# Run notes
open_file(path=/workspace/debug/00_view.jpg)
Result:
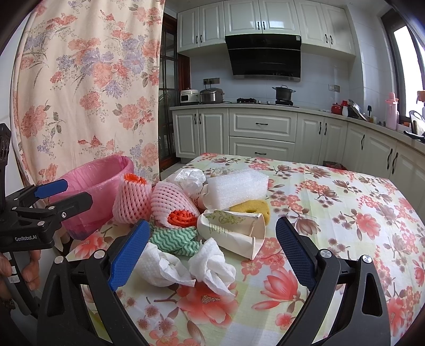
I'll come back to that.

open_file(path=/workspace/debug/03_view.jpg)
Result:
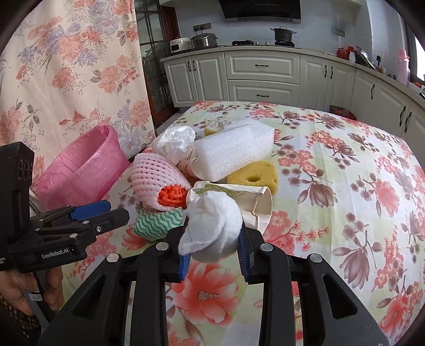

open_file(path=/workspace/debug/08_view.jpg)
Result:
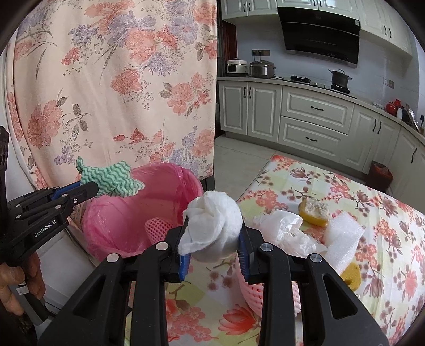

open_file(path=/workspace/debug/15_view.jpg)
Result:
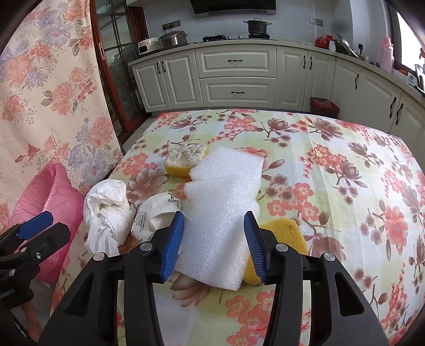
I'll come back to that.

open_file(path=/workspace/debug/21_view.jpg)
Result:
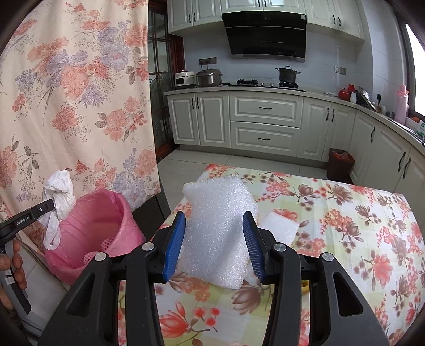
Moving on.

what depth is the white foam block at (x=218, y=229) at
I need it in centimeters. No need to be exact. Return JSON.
{"value_cm": 12}
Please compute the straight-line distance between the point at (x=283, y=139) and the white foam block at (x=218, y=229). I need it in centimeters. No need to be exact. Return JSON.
{"value_cm": 162}
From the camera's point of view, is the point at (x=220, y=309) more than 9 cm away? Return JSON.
{"value": true}
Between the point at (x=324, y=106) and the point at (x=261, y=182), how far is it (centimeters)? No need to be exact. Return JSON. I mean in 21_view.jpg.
{"value_cm": 133}
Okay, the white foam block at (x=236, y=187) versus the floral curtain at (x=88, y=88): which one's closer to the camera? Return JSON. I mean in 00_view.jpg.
{"value": "white foam block"}
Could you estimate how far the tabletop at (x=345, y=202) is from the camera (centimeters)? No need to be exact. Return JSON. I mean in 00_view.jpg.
{"value_cm": 29}
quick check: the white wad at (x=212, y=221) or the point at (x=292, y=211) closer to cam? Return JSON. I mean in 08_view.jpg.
{"value": "white wad at (x=212, y=221)"}
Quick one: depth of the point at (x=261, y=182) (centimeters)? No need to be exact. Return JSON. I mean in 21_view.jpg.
{"value_cm": 45}
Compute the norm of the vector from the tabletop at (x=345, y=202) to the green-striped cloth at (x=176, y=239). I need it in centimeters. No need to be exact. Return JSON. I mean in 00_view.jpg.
{"value_cm": 37}
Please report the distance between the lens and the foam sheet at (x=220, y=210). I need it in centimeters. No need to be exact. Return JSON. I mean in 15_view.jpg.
{"value_cm": 13}
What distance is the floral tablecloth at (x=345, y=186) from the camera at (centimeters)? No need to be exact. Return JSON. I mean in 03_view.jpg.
{"value_cm": 20}
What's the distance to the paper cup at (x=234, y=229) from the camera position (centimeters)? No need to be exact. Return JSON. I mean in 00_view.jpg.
{"value_cm": 24}
